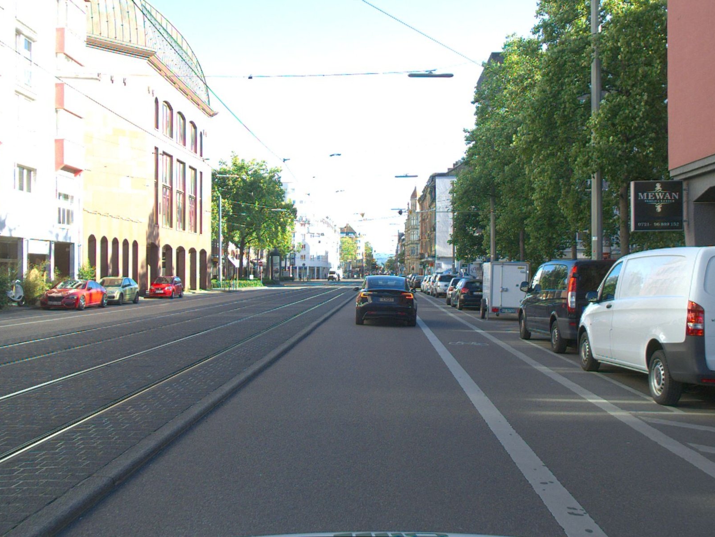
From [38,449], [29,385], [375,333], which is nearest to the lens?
[38,449]

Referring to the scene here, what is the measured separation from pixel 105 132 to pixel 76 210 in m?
10.7

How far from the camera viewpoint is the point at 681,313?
8.51m

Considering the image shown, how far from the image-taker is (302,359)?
1317 cm

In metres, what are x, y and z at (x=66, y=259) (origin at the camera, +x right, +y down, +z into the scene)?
(-18.98, -0.55, 47.00)

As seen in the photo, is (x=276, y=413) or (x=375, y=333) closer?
(x=276, y=413)

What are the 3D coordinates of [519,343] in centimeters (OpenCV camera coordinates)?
(390, 171, 1742)

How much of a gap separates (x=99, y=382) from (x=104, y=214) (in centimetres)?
4074

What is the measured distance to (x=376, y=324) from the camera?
22.7 meters

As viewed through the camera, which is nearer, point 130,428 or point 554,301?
point 130,428

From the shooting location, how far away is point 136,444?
6.04 meters

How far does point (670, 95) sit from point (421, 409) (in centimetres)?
1491

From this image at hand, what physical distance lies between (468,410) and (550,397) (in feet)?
5.39

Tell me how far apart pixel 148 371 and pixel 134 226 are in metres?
39.2

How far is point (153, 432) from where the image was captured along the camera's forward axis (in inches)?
256

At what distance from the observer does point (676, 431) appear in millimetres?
7564

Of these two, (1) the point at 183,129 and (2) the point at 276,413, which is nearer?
(2) the point at 276,413

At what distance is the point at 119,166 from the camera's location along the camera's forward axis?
160 feet

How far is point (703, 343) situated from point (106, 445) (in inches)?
251

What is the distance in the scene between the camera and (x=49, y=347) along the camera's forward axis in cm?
1447

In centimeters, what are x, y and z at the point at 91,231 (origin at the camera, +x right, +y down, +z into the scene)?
(-1521, -200, 4121)

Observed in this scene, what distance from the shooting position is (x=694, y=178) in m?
18.8

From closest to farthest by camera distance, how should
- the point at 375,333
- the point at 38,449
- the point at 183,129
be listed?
the point at 38,449 → the point at 375,333 → the point at 183,129
